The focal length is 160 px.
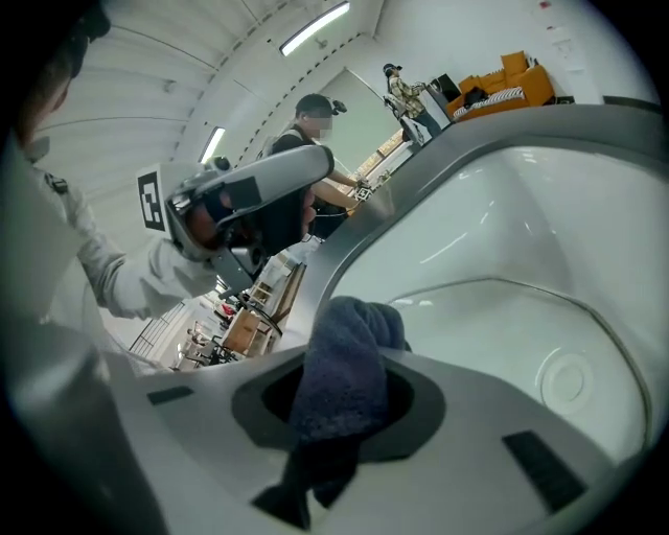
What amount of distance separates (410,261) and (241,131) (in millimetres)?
3592

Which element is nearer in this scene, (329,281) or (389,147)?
(329,281)

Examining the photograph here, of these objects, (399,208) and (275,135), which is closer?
(399,208)

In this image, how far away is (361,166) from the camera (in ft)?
10.554

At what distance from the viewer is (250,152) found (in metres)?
2.709

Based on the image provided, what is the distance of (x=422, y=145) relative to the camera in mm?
2667

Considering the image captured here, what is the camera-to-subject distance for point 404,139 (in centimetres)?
268.1

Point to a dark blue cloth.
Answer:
[342,368]

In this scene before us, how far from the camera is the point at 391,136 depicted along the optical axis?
2.780 m

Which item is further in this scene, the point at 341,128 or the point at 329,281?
the point at 341,128

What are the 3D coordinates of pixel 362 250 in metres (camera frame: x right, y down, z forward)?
(0.029, -0.022, 0.227)

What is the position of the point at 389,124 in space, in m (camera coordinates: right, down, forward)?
(1.008, -3.000, 2.626)

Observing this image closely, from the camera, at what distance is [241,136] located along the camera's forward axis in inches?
85.58

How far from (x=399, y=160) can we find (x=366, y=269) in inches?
145.90

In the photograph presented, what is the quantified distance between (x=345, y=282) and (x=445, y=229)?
0.157m

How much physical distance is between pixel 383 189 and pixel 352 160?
3580 mm

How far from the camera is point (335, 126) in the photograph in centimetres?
270.5

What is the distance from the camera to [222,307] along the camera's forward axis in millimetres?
5040
